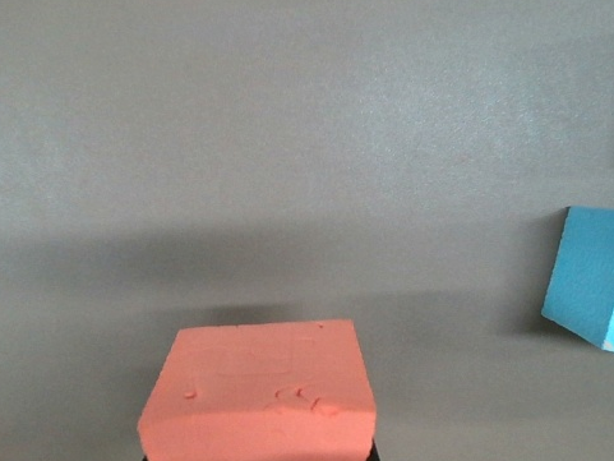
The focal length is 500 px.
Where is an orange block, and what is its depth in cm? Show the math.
Position in the image: (257, 423)
Endpoints: (143, 448), (369, 448)
Apparent size = 369 - 143 = 226 px
True size ≈ 5.8 cm
Depth = focal length * true size / apparent size = 500 * 5.8 / 226 = 12.8 cm
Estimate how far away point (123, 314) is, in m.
0.27
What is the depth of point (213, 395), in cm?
13.3
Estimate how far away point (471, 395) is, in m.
0.27
